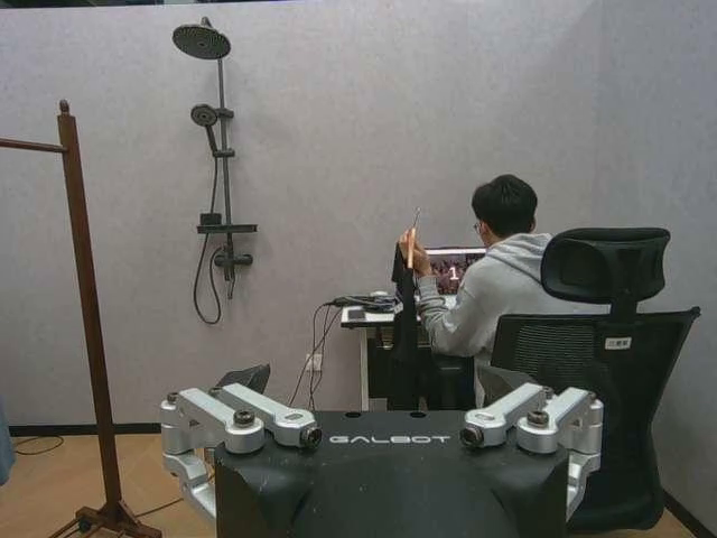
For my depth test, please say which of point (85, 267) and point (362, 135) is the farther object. Point (362, 135), by depth.
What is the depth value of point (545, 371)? Its depth is about 3.2 feet.
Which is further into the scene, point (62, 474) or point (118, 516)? point (62, 474)
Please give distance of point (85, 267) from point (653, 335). The distance is about 5.7 feet.
